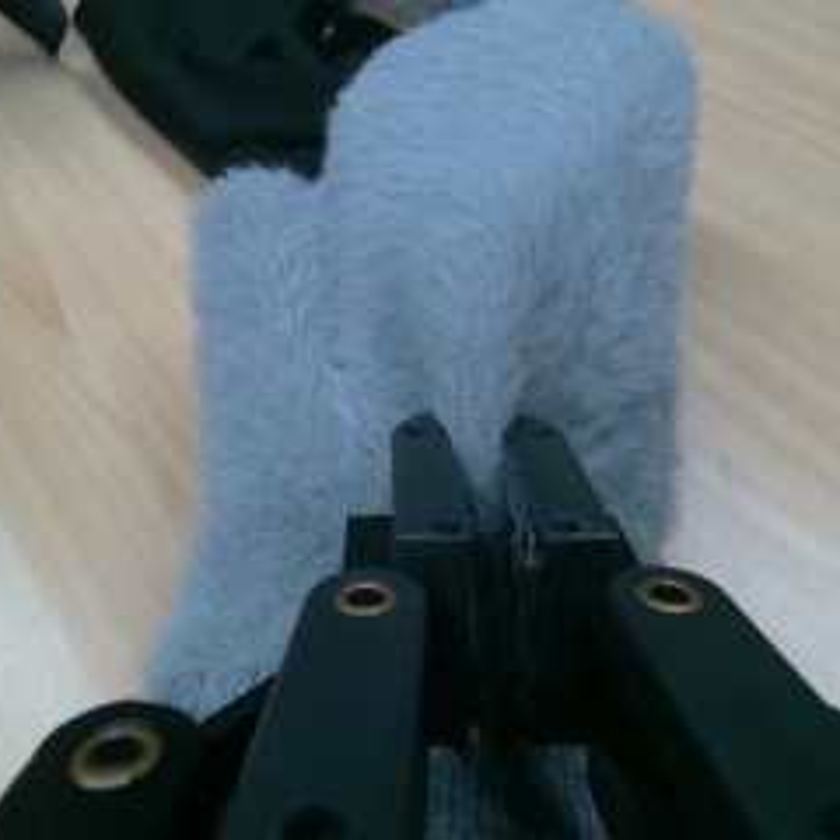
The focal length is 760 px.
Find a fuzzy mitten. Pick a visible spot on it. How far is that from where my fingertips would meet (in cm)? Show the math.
Where the fingertips would meet: pixel (467, 478), depth ≈ 11.2 cm
Fuzzy mitten: pixel (491, 264), depth ≈ 11.7 cm
Forward = object depth − fingertip depth = 11.7 − 11.2 = 0.5 cm
Right of the fingertips ≈ 0.4 cm
Down from the fingertips ≈ -3.2 cm
Total distance = √(forward² + right² + down²) = √(0.5² + 0.4² + (-3.2)²) = 3.3 cm
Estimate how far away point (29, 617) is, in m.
0.169
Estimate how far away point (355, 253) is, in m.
0.139
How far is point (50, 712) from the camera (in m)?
0.157
